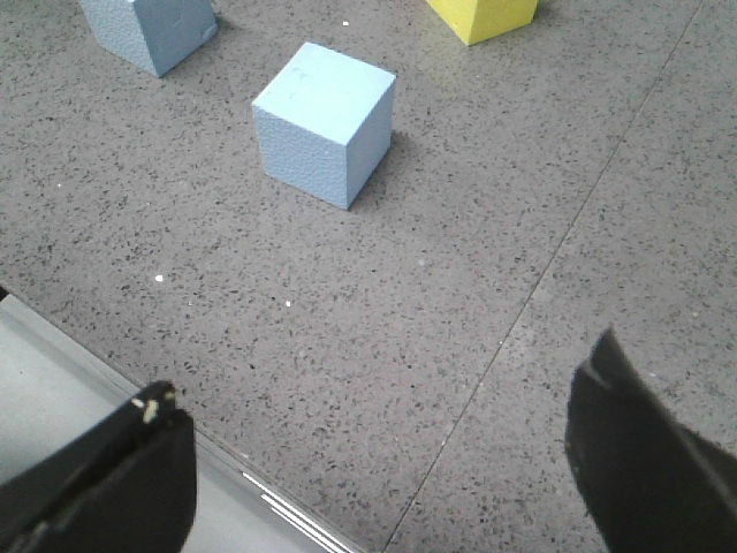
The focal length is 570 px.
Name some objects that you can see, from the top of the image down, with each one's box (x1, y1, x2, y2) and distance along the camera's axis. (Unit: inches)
- light blue cube: [79, 0, 218, 77]; 14.7 in
- light blue cube: [252, 43, 396, 210]; 11.8 in

